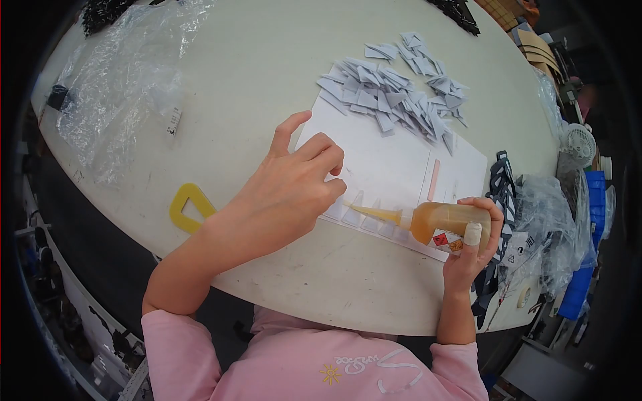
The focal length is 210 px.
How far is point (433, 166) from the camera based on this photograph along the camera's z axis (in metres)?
0.311

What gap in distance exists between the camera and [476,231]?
0.175 meters

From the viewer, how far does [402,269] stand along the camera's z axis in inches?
11.77

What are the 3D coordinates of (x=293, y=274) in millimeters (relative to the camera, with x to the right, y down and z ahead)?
(-45, 98, 261)

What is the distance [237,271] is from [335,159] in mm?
191

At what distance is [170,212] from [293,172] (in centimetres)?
19.6

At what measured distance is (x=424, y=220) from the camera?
0.219m

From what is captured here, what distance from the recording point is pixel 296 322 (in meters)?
0.322

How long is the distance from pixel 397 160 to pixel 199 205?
288mm

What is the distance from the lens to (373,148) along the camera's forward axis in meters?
0.284

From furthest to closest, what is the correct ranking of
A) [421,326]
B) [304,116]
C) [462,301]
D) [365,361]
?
[421,326]
[462,301]
[365,361]
[304,116]

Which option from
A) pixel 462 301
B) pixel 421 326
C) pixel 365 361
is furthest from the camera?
pixel 421 326

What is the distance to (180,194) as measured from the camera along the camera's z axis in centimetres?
22.2

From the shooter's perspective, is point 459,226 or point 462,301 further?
point 462,301

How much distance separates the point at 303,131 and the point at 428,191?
21.8 centimetres

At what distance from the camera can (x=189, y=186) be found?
0.738 ft

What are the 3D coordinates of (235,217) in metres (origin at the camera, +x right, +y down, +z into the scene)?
(-0.077, 0.014, 0.160)

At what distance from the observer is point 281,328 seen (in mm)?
312

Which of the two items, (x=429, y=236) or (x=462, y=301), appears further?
(x=462, y=301)

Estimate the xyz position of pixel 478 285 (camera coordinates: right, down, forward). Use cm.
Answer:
(34.9, 19.6, 34.8)

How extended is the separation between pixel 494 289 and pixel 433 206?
41.7 cm

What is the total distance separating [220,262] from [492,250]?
0.310 metres

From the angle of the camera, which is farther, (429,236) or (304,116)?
(429,236)
